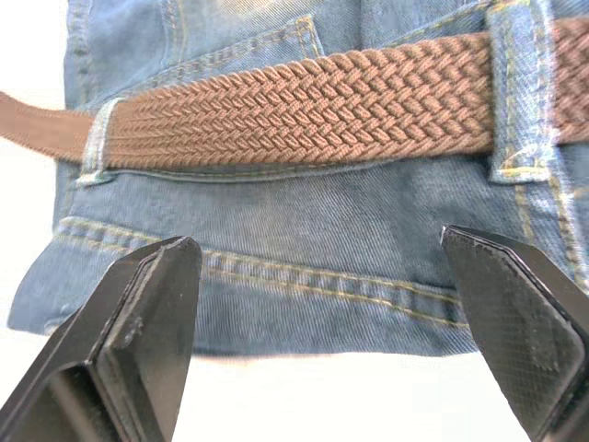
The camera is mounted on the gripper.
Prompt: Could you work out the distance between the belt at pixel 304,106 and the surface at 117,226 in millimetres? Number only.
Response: 88

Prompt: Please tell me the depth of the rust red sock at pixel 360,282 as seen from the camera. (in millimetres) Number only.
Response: rust red sock not found

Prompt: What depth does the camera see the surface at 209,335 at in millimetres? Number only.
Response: 116

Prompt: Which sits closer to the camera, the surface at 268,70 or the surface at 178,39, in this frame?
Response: surface at 268,70

